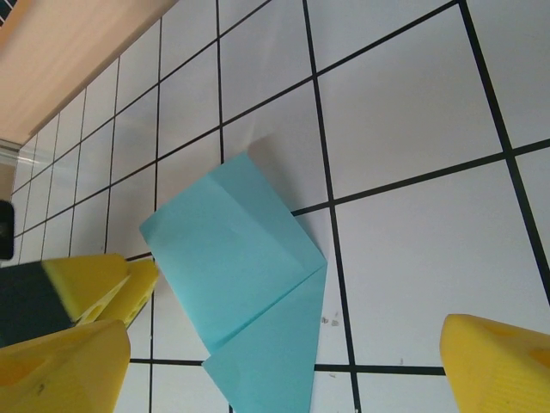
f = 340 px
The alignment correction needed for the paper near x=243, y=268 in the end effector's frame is 0.024 metres left and 0.069 metres down.
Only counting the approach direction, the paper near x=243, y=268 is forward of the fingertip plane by 0.125 metres.
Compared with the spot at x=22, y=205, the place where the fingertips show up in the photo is lower.
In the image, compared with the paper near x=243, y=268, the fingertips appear lower.
